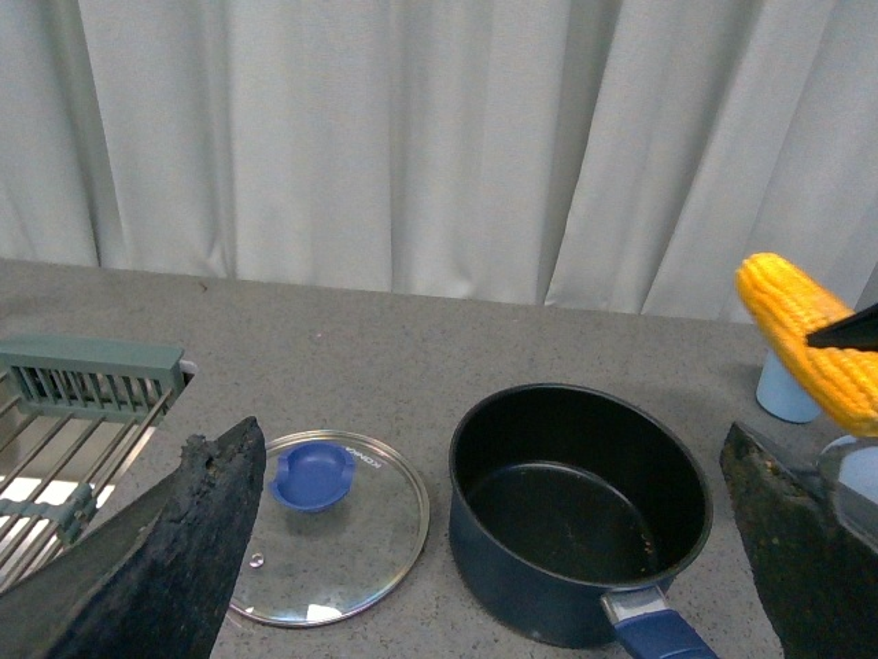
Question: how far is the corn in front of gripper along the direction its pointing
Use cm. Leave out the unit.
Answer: 22.2

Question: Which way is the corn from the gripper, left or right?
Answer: right

